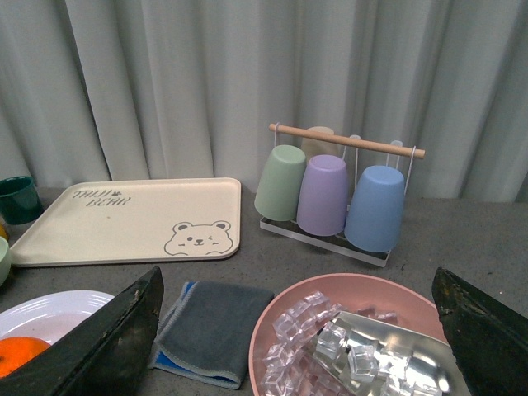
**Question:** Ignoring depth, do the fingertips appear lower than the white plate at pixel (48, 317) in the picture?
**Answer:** No.

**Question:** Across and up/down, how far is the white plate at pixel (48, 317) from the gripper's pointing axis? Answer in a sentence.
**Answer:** It's 27.9cm to the left and 25.9cm down in the gripper's frame.

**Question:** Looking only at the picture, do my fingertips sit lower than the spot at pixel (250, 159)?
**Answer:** Yes.

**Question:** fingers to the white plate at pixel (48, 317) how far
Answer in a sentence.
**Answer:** The gap is 43.1cm.

